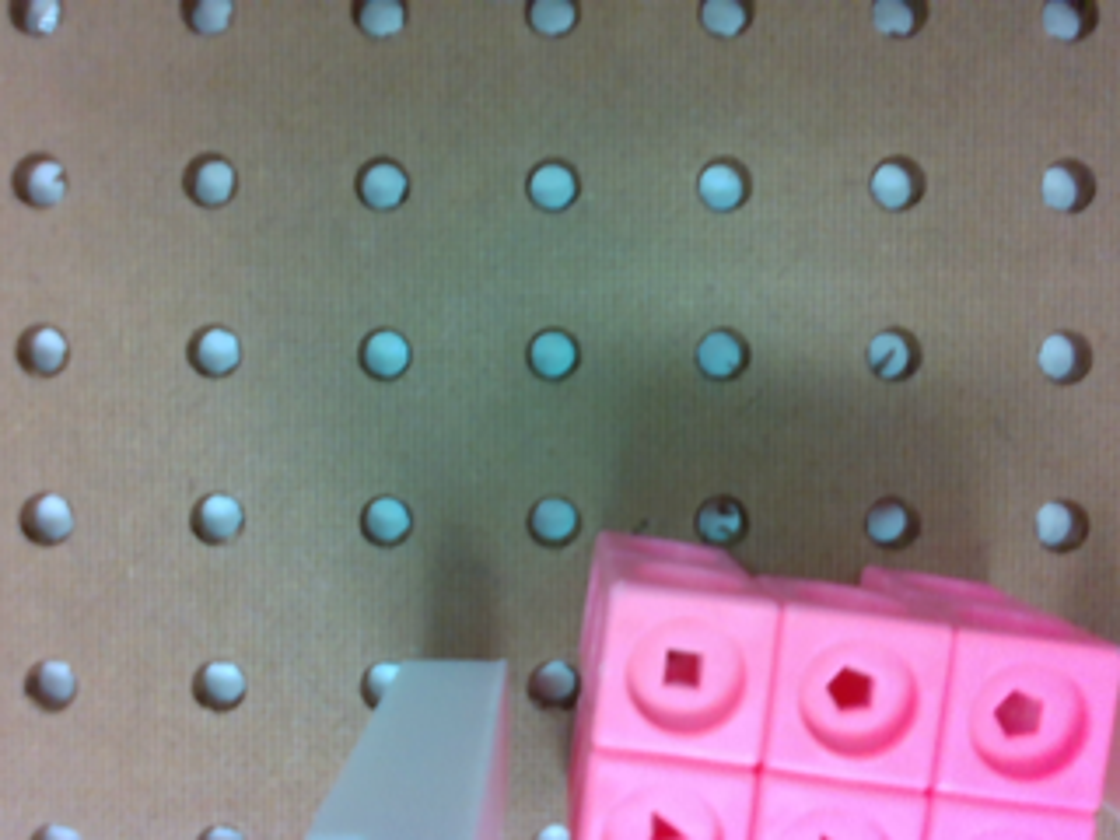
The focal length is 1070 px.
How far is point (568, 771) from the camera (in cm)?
16.1
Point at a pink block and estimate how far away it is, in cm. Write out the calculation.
Location: (862, 673)
Edge pixels: (776, 673), (943, 696)
Size in the image = sqrt((943 - 776)^2 + (696 - 673)^2) = 169 px
Physical size: about 1.9 cm
Distance from the camera = focal length * physical size / size in the image = 1070 * 1.9 / 169 = 12.0 cm
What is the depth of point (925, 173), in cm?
15.9
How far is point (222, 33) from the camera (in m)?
0.159
